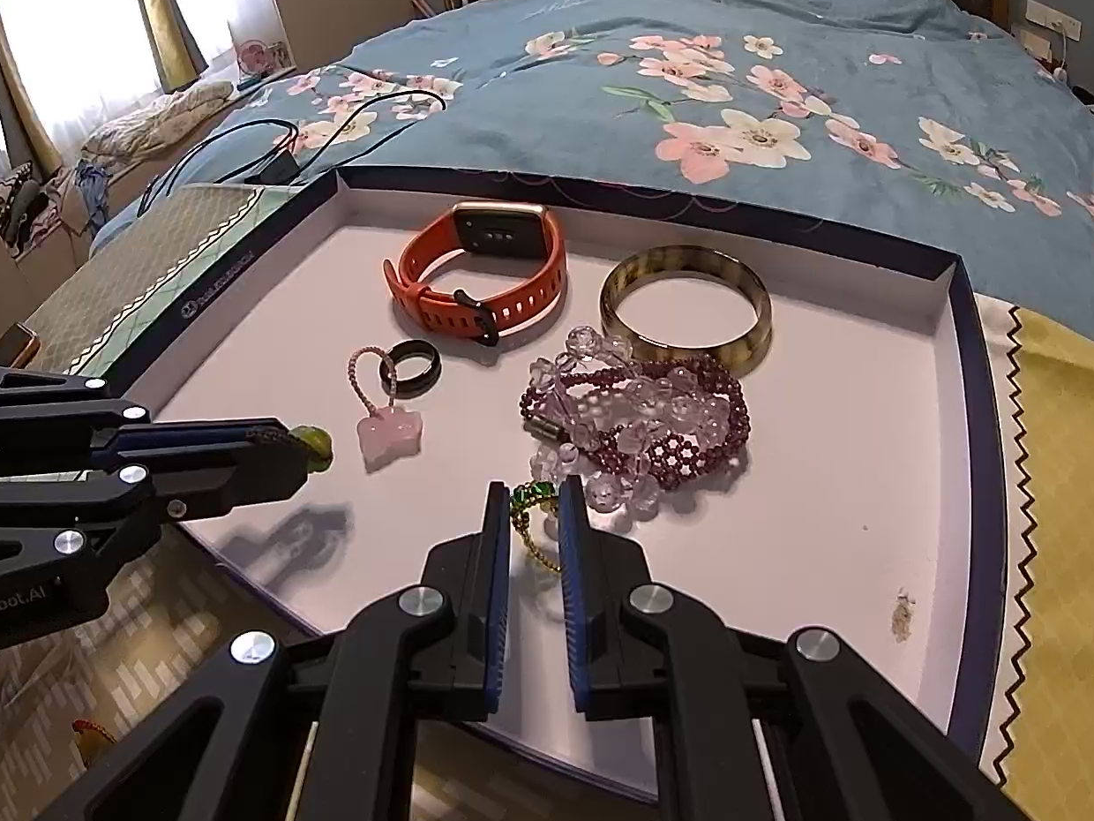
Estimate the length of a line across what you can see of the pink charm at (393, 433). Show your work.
Actual size ≈ 2.2 cm
Endpoints: (359, 443), (422, 426)
Apparent size = √((422 - 359)² + (443 - 426)²) = 65 px
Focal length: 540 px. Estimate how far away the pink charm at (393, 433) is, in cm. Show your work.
Distance = focal length × actual size / apparent size = 540 × 2.2 / 65 = 18.3 cm
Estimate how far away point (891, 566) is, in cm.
11.6
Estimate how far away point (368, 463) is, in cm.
16.8
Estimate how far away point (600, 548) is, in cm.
9.5
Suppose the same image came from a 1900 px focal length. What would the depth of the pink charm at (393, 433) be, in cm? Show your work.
Distance = focal length × actual size / apparent size = 1900 × 2.2 / 65 = 64.3 cm
